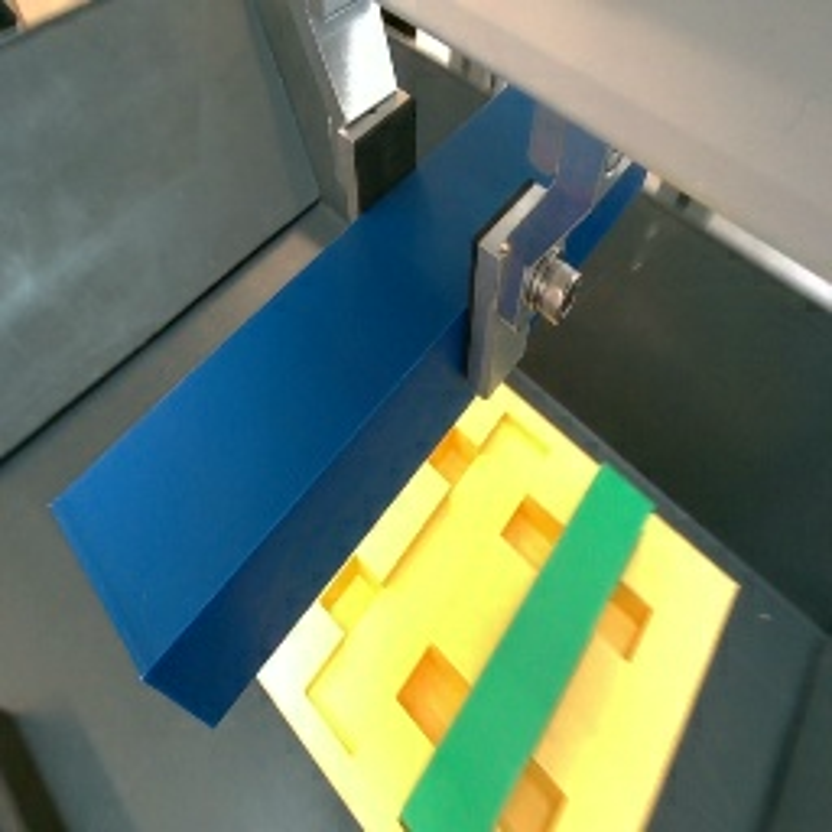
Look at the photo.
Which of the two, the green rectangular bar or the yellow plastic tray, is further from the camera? Between the green rectangular bar and the yellow plastic tray, the object deeper in the scene is the yellow plastic tray.
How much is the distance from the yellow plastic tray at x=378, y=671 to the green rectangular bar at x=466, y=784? distance from the yellow plastic tray at x=378, y=671 to the green rectangular bar at x=466, y=784 is roughly 7.6 cm
